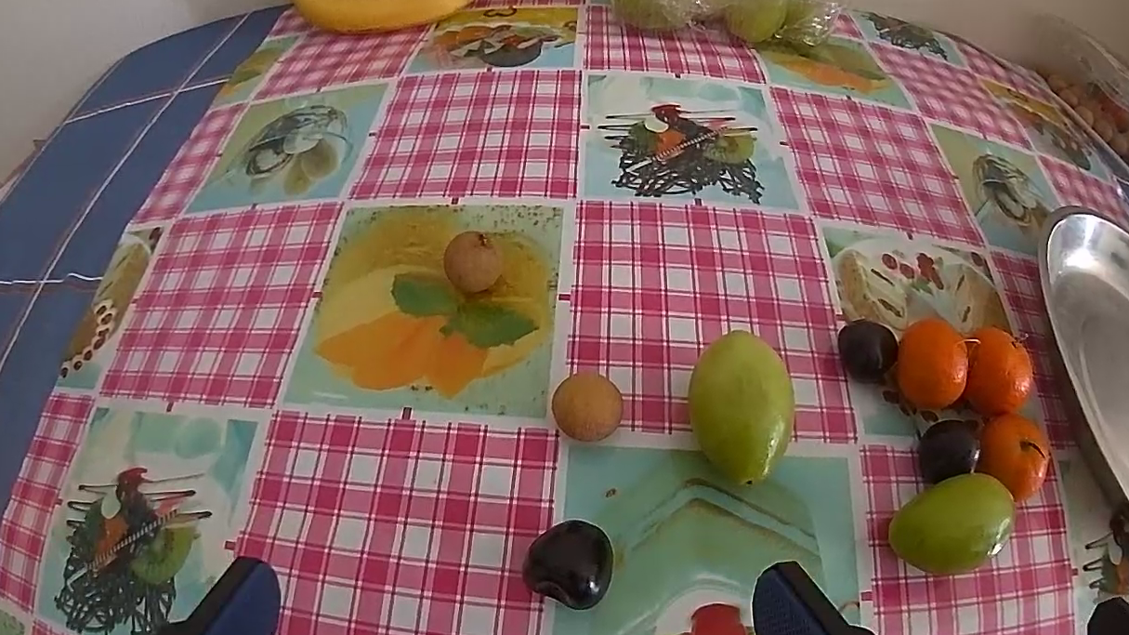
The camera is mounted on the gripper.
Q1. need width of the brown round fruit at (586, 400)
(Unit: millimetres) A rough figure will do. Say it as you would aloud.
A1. Twenty-four millimetres

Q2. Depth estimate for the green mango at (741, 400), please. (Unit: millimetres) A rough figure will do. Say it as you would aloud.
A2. One hundred seventy-seven millimetres

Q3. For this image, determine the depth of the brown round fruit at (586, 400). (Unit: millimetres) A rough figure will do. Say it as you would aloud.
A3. One hundred ninety-six millimetres

